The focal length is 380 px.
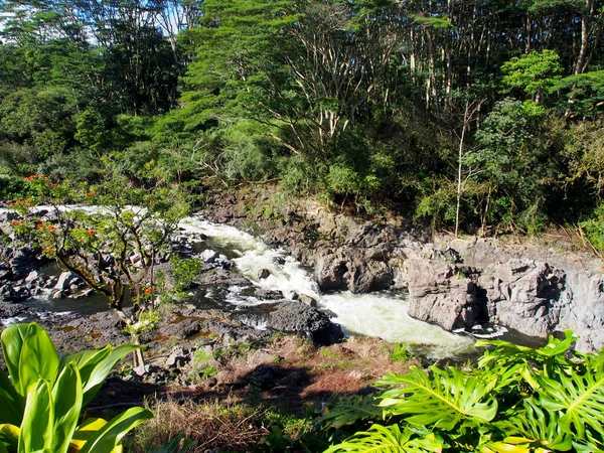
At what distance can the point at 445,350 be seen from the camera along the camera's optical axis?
8570 millimetres

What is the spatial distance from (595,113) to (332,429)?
14.1 m

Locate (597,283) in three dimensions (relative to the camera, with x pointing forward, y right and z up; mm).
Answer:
(9477, 7314, -1408)

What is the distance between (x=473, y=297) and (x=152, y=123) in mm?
19859

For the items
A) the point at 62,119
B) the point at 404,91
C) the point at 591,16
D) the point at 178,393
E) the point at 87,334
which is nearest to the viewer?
the point at 178,393

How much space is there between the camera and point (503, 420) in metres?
1.68

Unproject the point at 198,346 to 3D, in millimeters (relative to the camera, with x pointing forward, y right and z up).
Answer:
(7664, -2066, -2408)

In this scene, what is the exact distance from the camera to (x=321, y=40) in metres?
13.2

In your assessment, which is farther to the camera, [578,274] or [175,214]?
[578,274]

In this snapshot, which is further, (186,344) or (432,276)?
(432,276)

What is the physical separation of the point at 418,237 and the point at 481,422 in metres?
11.9

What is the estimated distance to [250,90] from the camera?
44.1 feet

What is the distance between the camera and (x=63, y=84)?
2384 centimetres

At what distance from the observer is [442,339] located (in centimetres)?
900

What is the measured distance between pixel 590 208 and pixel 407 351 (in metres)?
8.48

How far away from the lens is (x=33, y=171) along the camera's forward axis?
19922 millimetres

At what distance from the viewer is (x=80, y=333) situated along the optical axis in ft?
27.9

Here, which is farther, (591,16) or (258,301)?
(591,16)

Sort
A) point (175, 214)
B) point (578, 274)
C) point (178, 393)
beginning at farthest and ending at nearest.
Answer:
point (578, 274)
point (175, 214)
point (178, 393)

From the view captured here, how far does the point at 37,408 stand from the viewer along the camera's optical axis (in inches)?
61.6

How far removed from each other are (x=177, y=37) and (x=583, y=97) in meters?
14.2

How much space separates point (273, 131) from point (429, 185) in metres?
6.68

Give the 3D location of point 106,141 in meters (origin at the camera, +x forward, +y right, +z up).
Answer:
(21.17, -10.83, 4.70)
